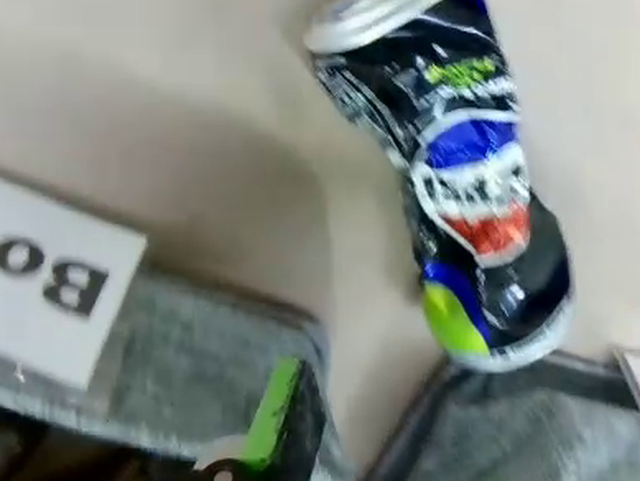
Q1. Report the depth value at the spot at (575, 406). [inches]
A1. Its depth is about 8.7 inches.

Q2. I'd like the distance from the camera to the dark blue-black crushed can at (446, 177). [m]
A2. About 0.174 metres.

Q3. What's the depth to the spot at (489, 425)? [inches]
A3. I'd say 8.9 inches.

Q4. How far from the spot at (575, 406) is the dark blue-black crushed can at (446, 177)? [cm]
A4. About 11.8 centimetres.

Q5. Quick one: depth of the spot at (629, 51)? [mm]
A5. It's about 209 millimetres away.

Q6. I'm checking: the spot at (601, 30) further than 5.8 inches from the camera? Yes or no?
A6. yes

